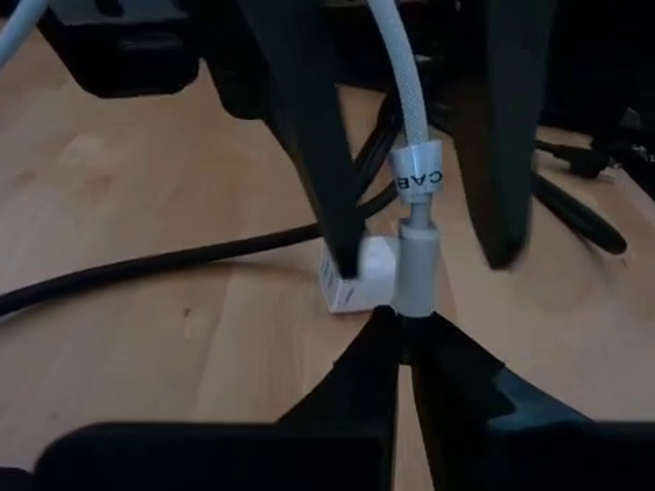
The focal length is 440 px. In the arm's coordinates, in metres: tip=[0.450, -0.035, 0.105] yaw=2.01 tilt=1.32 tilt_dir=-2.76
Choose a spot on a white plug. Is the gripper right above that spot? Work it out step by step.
White plug: pixel (412, 307)
Spot straight below the gripper: (400, 327)
Error right in the picture ≈ -0.001 m
Error up in the picture ≈ -0.005 m, ignoring height (the point only appears above the landing spot because of the viewpoint)
Picture right, in the arm's axes = (cos(yaw), sin(yaw)) = (cos(2.01), sin(2.01)) = (-0.425, 0.905)
Picture up, in the arm's axes = (-sin(yaw), cos(yaw)) = (-0.905, -0.425)
Move = error right × picture right + error up × picture up = -0.001 × (-0.425, 0.905) + (-0.005) × (-0.905, -0.425) = (0.005, 0.001) m
Goal = tip + move = (0.450, -0.035) + (0.005, 0.001) = (0.455, -0.034) m
Distance to move = √(0.005² + 0.001²) = 0.005 m
Lined up (within 0.02 m)? 0.005 < 0.02, so yes
